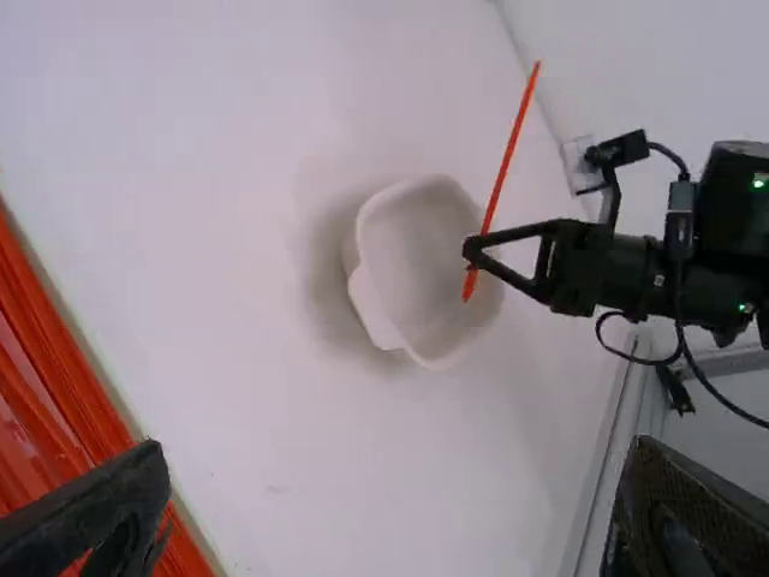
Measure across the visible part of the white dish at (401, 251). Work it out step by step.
Actual size ≈ 15.1 cm
Edge pixels: (393, 184), (449, 363)
Apparent size = sqrt((449 - 393)^2 + (363 - 184)^2) = 188 px
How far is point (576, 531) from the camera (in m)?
0.523
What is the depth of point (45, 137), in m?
0.235
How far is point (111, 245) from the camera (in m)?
0.244
